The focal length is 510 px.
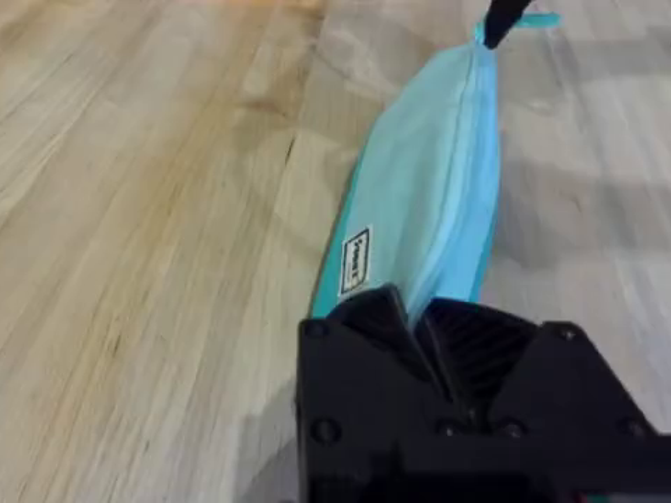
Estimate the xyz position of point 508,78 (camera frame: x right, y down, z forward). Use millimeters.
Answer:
(147, -148, 453)

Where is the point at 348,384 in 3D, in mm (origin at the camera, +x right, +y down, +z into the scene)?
(3, 31, 117)

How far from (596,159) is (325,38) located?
0.776 feet

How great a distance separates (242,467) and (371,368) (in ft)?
0.410

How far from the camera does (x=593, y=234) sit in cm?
35.5

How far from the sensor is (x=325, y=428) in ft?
0.344

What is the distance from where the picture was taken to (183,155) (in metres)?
0.319

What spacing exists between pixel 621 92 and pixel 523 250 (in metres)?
0.242

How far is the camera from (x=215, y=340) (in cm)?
24.9

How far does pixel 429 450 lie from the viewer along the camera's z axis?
0.306 feet

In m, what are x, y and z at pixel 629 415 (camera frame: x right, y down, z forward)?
(0.059, 0.033, 0.107)

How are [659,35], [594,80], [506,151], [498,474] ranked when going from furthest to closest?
[659,35] > [594,80] > [506,151] > [498,474]

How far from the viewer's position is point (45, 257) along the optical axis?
255mm

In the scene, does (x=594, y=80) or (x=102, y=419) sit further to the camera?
(x=594, y=80)

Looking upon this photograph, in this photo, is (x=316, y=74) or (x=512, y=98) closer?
(x=316, y=74)

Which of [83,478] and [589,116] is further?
[589,116]

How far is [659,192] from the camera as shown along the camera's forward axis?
39.8 cm

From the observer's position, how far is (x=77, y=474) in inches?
7.85

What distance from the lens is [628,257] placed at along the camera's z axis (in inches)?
13.69

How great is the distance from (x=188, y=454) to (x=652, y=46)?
0.584 m

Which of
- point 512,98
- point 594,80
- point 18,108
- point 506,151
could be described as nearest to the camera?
point 18,108

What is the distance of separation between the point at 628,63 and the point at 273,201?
1.323 ft

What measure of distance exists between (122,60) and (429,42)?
0.868 feet
